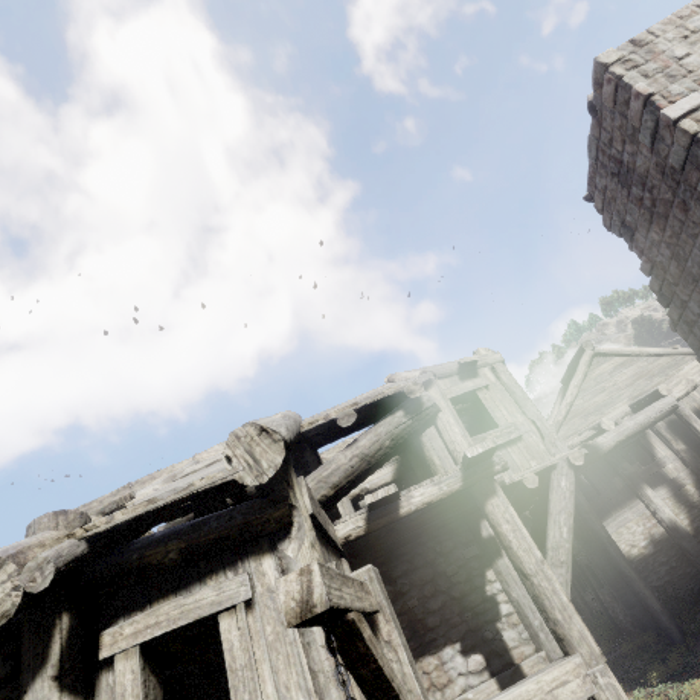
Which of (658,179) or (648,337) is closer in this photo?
(658,179)

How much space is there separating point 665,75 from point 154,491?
11.7 m

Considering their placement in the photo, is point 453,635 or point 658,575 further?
point 658,575

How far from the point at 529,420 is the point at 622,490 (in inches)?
355

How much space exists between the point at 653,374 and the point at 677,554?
6.53 m

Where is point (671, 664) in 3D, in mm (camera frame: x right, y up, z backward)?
(7672, -7479, -11028)

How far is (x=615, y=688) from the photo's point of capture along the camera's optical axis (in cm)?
551

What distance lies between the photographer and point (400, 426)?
24.9 feet

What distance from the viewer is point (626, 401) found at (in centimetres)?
1775

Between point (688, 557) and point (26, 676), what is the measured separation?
1733 cm

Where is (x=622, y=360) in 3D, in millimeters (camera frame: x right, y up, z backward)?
(10715, -443, -18373)

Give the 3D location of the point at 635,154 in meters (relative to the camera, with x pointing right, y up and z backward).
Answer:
(6.28, 4.26, -10.33)

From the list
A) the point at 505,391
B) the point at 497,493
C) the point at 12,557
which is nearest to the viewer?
the point at 12,557

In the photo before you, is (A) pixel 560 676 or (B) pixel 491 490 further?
(B) pixel 491 490

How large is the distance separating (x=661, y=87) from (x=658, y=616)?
12737 millimetres

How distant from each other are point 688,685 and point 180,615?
457 inches

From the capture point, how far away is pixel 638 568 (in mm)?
14890

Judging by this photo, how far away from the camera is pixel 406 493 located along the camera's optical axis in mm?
7107

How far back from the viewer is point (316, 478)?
7.32 meters

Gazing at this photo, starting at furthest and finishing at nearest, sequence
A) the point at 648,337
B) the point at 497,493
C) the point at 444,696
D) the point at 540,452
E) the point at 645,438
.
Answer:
1. the point at 648,337
2. the point at 645,438
3. the point at 540,452
4. the point at 444,696
5. the point at 497,493

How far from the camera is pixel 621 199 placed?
463 inches

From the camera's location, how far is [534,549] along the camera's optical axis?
652cm

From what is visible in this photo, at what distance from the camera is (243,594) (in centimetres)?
440
